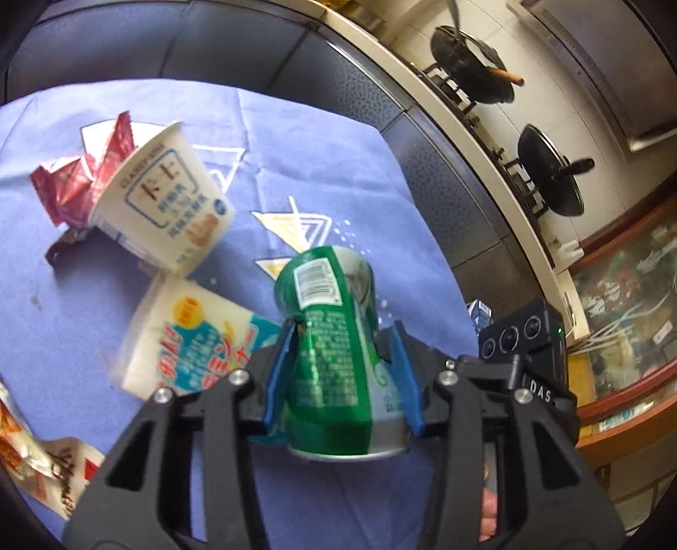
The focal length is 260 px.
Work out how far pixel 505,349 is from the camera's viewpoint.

173 millimetres

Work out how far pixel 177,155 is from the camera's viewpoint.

88 millimetres

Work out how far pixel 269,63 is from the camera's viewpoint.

551 millimetres

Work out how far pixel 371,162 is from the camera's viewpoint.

320 millimetres

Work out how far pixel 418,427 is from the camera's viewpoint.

65 millimetres

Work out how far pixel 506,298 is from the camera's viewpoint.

581 millimetres

